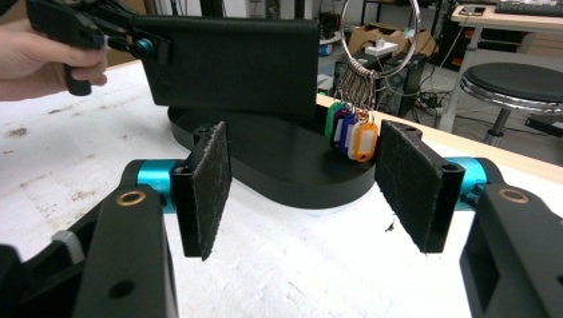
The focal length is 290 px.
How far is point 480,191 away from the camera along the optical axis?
0.075 metres

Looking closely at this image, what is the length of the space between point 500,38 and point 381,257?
89.84 inches

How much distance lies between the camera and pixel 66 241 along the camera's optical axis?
0.218 ft

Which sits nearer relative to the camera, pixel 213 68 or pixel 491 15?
pixel 213 68

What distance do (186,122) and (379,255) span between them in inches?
12.08

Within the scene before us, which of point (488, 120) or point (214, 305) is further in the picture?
point (488, 120)

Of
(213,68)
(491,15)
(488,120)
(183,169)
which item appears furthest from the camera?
(488,120)

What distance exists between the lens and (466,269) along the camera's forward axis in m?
0.077

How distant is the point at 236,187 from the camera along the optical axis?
0.300 m

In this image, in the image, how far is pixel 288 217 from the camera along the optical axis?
0.266 m

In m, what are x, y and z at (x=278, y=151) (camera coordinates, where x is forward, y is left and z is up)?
(0.349, 0.003, 0.009)

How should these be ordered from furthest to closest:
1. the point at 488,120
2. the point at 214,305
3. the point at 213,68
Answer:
the point at 488,120, the point at 213,68, the point at 214,305

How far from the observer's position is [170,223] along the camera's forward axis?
0.851ft

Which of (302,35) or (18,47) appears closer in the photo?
(302,35)

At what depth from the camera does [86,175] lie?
320mm

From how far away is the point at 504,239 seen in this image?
0.194 ft

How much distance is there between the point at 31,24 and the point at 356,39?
2532 mm

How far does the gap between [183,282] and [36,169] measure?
0.253m

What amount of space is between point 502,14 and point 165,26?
1.354m

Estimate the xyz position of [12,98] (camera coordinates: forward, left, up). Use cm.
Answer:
(32.2, 30.0, 6.8)

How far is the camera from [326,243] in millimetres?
241

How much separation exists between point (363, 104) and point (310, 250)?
150mm

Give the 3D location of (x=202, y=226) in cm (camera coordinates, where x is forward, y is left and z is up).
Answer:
(8.0, 2.2, -1.9)
